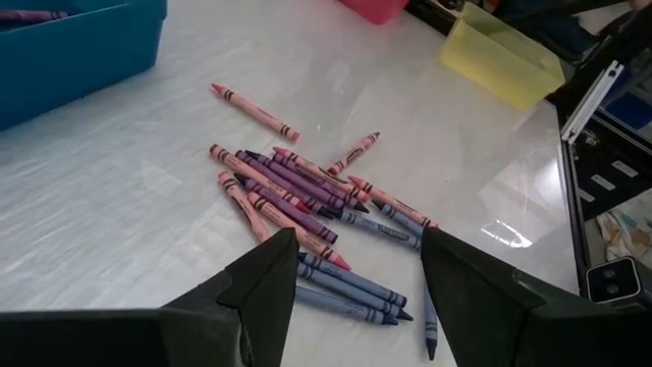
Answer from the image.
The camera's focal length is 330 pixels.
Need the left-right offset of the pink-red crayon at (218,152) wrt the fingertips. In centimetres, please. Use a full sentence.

With respect to the gripper tips, the lateral displacement of the pink-red crayon at (218,152) is 9.7 cm left.

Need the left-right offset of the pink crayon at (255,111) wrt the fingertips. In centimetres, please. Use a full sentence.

With respect to the gripper tips, the lateral displacement of the pink crayon at (255,111) is 7.8 cm left.

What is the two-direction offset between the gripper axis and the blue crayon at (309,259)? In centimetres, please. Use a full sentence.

Aligning the claw with the blue crayon at (309,259) in the gripper's own frame takes 2.4 cm left and 6.7 cm down.

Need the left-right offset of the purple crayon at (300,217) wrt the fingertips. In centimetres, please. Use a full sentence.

With respect to the gripper tips, the lateral displacement of the purple crayon at (300,217) is 3.2 cm left.

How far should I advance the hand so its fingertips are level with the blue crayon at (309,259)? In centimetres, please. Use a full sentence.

For the fingertips to be even with the blue crayon at (309,259), the arm must advance 9.7 cm.

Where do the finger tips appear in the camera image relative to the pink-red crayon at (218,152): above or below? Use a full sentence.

The finger tips appear below the pink-red crayon at (218,152) in the camera image.

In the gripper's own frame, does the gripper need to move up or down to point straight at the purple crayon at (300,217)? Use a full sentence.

In the gripper's frame, the vertical direction toward the purple crayon at (300,217) is down.

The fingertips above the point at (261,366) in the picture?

Yes.

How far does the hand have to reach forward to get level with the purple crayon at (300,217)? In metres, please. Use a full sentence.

The purple crayon at (300,217) lies ahead of the gripper tips, along the gripper axis, by 0.126 m.

